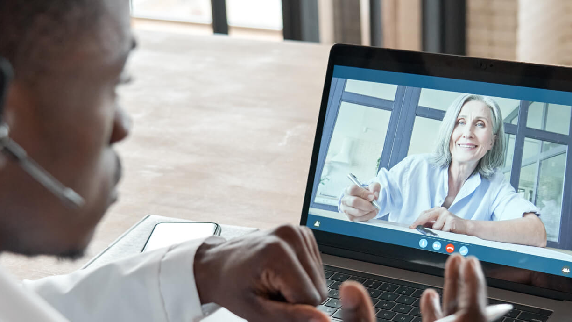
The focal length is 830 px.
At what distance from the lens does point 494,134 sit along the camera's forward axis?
960 millimetres

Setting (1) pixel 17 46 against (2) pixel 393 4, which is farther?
(2) pixel 393 4

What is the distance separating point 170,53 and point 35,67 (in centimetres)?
158

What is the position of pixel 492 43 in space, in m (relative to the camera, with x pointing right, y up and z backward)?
(0.94, 0.53, -3.74)

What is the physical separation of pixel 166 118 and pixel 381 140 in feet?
2.55

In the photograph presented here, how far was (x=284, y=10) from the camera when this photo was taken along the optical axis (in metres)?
3.23

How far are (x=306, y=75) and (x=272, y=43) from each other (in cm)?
27

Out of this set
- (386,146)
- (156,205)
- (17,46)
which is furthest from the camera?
(156,205)

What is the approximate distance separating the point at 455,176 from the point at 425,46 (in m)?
2.87

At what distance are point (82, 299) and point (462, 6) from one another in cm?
314

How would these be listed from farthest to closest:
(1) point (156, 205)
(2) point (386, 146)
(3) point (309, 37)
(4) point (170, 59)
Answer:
(3) point (309, 37) > (4) point (170, 59) > (1) point (156, 205) > (2) point (386, 146)

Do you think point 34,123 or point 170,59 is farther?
point 170,59

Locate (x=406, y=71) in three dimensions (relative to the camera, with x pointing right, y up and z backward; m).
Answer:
(0.15, 0.11, -1.03)

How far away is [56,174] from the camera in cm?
59

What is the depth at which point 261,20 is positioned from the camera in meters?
4.66

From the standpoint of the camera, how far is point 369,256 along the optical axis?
101cm

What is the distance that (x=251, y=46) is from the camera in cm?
209

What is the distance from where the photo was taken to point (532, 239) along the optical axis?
93 cm

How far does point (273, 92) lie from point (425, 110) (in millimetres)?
801

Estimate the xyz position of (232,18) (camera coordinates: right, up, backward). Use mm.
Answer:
(-300, 802, -4695)

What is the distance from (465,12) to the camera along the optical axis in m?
3.73

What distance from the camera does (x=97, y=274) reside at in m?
0.88
